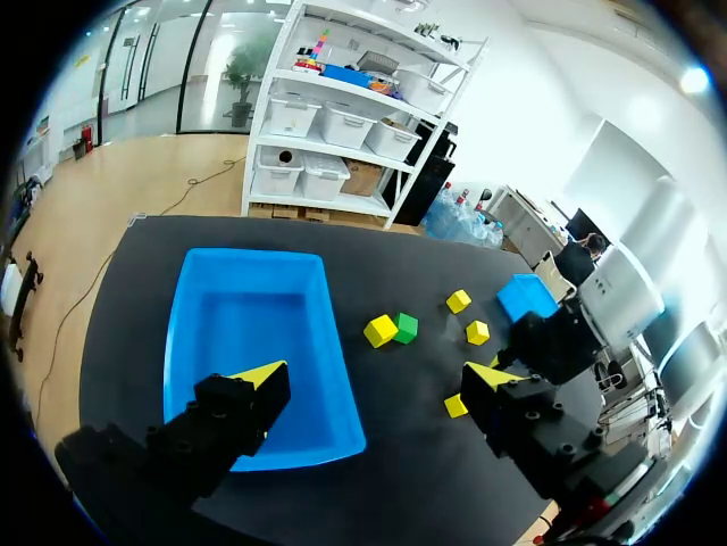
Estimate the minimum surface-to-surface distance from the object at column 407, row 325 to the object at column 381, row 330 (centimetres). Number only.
1.0
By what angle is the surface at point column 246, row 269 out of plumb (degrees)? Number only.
1
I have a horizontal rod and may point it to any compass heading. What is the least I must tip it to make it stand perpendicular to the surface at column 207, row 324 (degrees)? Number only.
88
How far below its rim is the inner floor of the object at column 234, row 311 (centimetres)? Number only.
6.6
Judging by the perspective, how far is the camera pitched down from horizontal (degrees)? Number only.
42
